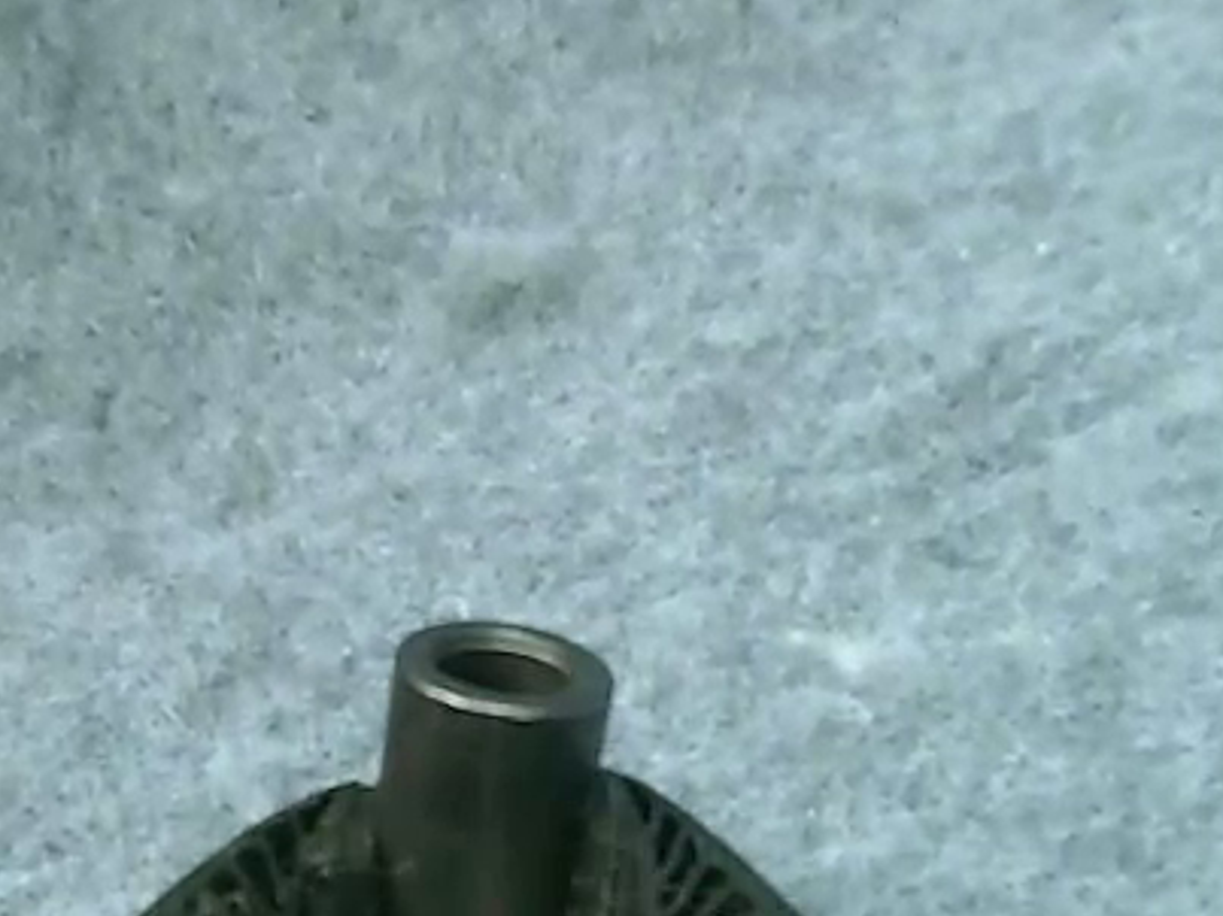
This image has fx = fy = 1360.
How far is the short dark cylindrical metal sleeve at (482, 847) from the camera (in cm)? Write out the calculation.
Actual span ~ 1.7 cm
Edges: (372, 825), (571, 866)
Span in the image = sqrt((571 - 372)**2 + (866 - 825)**2) = 203 px
Distance = focal length * actual span / span in the image = 1360 * 1.7 / 203 = 11.4 cm
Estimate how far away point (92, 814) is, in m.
0.164
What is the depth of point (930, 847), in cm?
14.4
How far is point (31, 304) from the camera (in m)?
0.170
